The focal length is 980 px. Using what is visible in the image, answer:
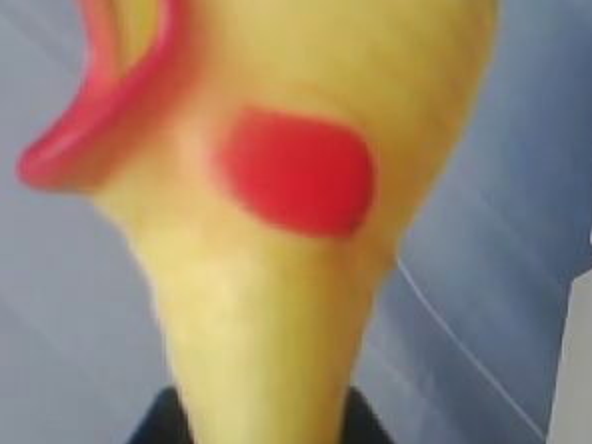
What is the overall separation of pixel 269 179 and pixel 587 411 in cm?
65.3

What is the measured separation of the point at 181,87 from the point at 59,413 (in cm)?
50.7

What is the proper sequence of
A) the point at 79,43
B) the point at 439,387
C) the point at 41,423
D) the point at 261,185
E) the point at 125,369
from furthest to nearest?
the point at 439,387
the point at 79,43
the point at 125,369
the point at 41,423
the point at 261,185

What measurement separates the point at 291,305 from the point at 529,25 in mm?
1357

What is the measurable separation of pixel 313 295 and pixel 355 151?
1.3 cm

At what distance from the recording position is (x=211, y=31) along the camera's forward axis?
85 millimetres

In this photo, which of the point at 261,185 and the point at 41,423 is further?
the point at 41,423

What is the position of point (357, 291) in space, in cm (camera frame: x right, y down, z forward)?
(0.6, 0.6, 9.2)

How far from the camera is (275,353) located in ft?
0.292

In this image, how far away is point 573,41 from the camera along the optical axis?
146.3cm

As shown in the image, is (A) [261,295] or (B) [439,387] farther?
(B) [439,387]

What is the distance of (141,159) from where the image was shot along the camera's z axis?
87mm

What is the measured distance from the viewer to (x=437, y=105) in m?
0.093

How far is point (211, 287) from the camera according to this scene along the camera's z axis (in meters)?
0.088

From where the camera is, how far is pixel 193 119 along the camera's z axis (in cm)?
8.6

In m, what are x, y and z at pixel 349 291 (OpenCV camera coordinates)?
(0.005, 0.006, 0.091)

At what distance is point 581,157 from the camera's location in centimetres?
126.9

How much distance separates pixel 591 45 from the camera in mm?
1513

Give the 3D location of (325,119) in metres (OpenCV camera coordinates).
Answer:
(0.003, -0.009, 0.087)

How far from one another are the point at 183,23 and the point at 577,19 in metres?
1.536

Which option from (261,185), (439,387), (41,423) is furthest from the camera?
(439,387)

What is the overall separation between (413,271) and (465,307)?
0.068 m

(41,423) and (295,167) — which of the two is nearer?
(295,167)
